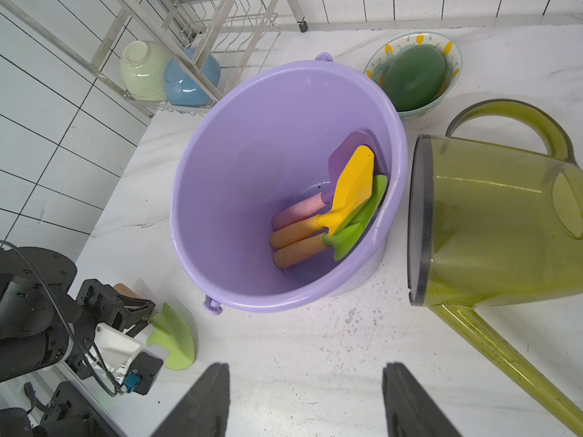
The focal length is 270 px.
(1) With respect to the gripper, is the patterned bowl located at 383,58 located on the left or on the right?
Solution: right
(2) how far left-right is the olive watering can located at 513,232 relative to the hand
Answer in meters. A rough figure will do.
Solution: right by 0.18
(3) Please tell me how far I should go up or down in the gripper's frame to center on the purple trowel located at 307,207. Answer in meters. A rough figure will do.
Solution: down by 0.05
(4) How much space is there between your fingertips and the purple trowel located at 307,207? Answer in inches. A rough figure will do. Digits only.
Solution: 10
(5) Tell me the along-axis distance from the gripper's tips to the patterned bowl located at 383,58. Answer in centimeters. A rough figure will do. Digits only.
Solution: 37
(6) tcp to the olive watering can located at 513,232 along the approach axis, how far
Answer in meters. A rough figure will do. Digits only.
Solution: 0.14
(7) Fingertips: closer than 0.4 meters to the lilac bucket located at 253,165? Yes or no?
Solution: yes
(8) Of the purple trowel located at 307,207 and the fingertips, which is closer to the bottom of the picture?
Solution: the fingertips
